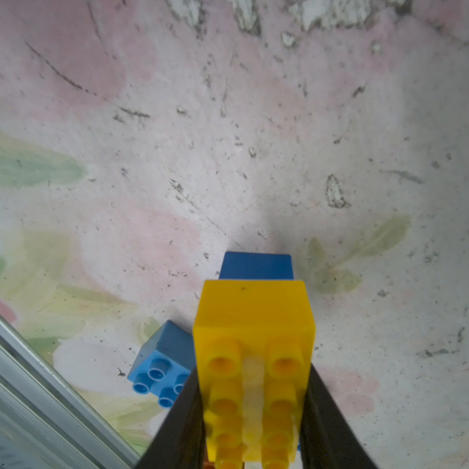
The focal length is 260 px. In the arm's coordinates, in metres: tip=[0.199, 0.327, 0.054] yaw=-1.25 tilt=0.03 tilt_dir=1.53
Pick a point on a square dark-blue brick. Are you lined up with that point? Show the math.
Square dark-blue brick: pixel (256, 266)
Going straight down, the gripper lands at: (250, 380)
Offset right in the image ≈ 0.002 m
Offset up in the image ≈ 0.022 m
Image right, in the arm's axes = (cos(yaw), sin(yaw)) = (cos(-1.25), sin(-1.25)) = (0.315, -0.949)
Image up, in the arm's axes = (-sin(yaw), cos(yaw)) = (0.949, 0.315)
Move = offset right * image right + offset up * image up = 0.002 * (0.315, -0.949) + 0.022 * (0.949, 0.315) = (0.022, 0.005) m
Goal = tip + move = (0.199, 0.327) + (0.022, 0.005) = (0.221, 0.332) m
Length of the move = sqrt(0.022^2 + 0.005^2) = 0.023 m
Lined up (within 0.02 m)? 0.023 >= 0.02, so no
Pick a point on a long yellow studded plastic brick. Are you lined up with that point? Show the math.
Long yellow studded plastic brick: pixel (254, 312)
Going straight down, the gripper lands at: (250, 380)
Offset right in the image ≈ 0.001 m
Offset up in the image ≈ 0.035 m
Image right, in the arm's axes = (cos(yaw), sin(yaw)) = (cos(-1.25), sin(-1.25)) = (0.315, -0.949)
Image up, in the arm's axes = (-sin(yaw), cos(yaw)) = (0.949, 0.315)
Move = offset right * image right + offset up * image up = 0.001 * (0.315, -0.949) + 0.035 * (0.949, 0.315) = (0.034, 0.010) m
Goal = tip + move = (0.199, 0.327) + (0.034, 0.010) = (0.233, 0.337) m
Length of the move = sqrt(0.034^2 + 0.010^2) = 0.035 m
Lined up (within 0.02 m)? 0.035 >= 0.02, so no
